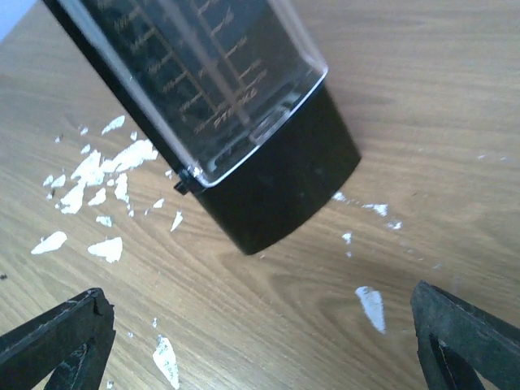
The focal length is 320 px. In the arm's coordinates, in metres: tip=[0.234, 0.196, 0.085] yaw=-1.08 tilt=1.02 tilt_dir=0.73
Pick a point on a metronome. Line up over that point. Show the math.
Metronome: pixel (219, 79)
Where the gripper would land: (317, 333)
Gap right in the picture ≈ -0.012 m
Gap up in the picture ≈ 0.084 m
Picture right, in the arm's axes = (cos(yaw), sin(yaw)) = (cos(-1.08), sin(-1.08)) = (0.471, -0.882)
Picture up, in the arm's axes = (-sin(yaw), cos(yaw)) = (0.882, 0.471)
Move = gap right × picture right + gap up × picture up = -0.012 × (0.471, -0.882) + 0.084 × (0.882, 0.471) = (0.068, 0.050) m
New position = tip + move = (0.234, 0.196) + (0.068, 0.050) = (0.302, 0.246) m
Length of the move = √(0.068² + 0.050²) = 0.084 m
Lined up already (within 0.02 m)? 0.084 ≥ 0.02, so no
